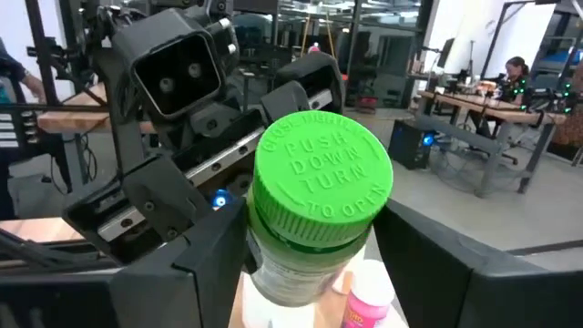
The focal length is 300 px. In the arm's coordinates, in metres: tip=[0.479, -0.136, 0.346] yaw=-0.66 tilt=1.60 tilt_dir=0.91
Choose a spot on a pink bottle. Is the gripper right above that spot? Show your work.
Pink bottle: pixel (370, 293)
Spot straight below the gripper: (318, 214)
Gap right in the picture ≈ 0.072 m
Gap up in the picture ≈ 0.105 m, after correcting for the viewing angle (in raw pixels, the point is below the landing spot)
Picture right, in the arm's axes = (cos(yaw), sin(yaw)) = (cos(-0.66), sin(-0.66)) = (0.790, -0.613)
Picture up, in the arm's axes = (-sin(yaw), cos(yaw)) = (0.613, 0.790)
Move = gap right * picture right + gap up * picture up = 0.072 * (0.790, -0.613) + 0.105 * (0.613, 0.790) = (0.121, 0.039) m
New position = tip + move = (0.479, -0.136) + (0.121, 0.039) = (0.600, -0.097) m
Distance to move = sqrt(0.121^2 + 0.039^2) = 0.127 m
Lined up (within 0.02 m)? 0.127 >= 0.02, so no
